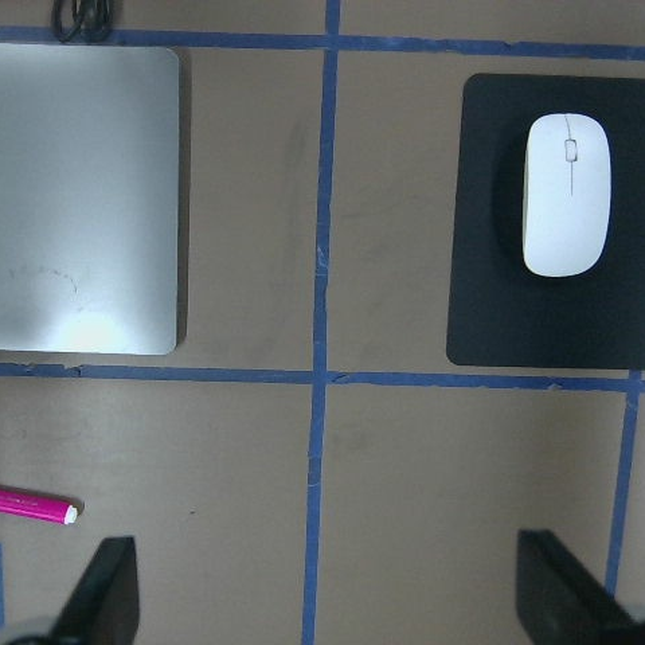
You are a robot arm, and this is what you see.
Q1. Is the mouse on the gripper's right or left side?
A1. right

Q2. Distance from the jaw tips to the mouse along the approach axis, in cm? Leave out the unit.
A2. 27.5

